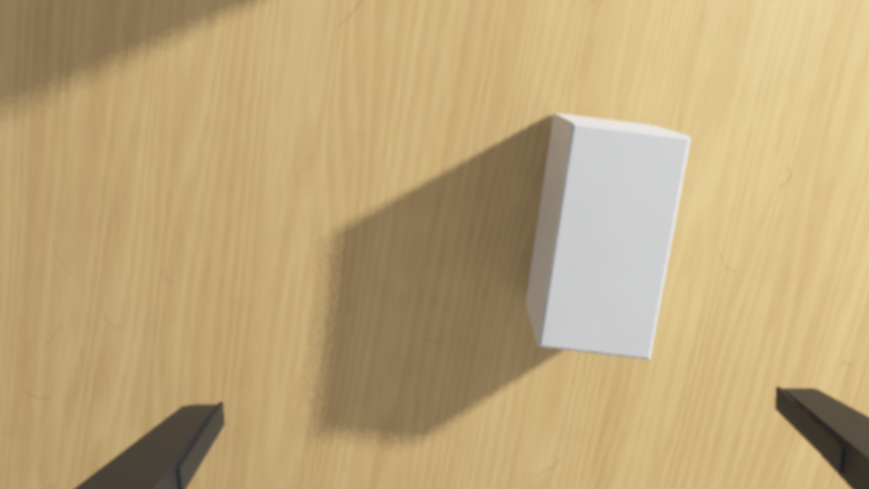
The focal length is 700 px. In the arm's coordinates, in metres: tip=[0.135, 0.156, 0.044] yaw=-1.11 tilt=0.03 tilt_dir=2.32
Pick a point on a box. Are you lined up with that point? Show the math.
Box: at (604, 234)
Spot straight below the gripper: (481, 245)
Error right in the image ≈ 0.031 m
Error up in the image ≈ 0.011 m
Image right, in the arm's axes = (cos(yaw), sin(yaw)) = (cos(-1.11), sin(-1.11)) = (0.445, -0.896)
Image up, in the arm's axes = (-sin(yaw), cos(yaw)) = (0.896, 0.445)
Move = error right * image right + error up * image up = 0.031 * (0.445, -0.896) + 0.011 * (0.896, 0.445) = (0.024, -0.023) m
Goal = tip + move = (0.135, 0.156) + (0.024, -0.023) = (0.159, 0.133) m
Length of the move = sqrt(0.024^2 + (-0.023)^2) = 0.033 m
Lined up (within 0.02 m)? 0.033 >= 0.02, so no
